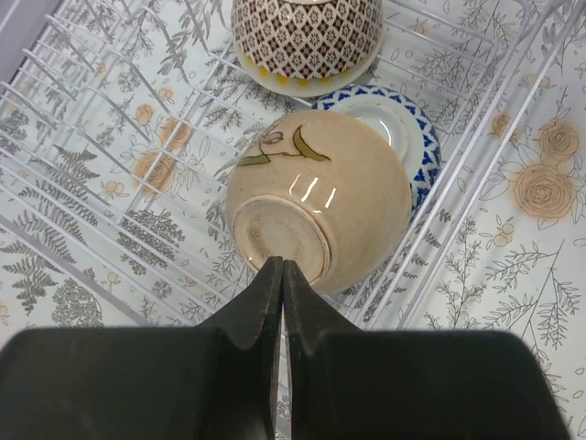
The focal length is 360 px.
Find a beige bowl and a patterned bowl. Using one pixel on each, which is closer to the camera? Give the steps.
Beige bowl: pixel (320, 192), depth: about 17.7 cm
Patterned bowl: pixel (381, 107), depth: about 21.8 cm
Depths: 17.7 < 21.8
Answer: beige bowl
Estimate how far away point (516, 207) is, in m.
0.27
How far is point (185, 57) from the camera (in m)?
0.33
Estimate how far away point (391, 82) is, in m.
0.29
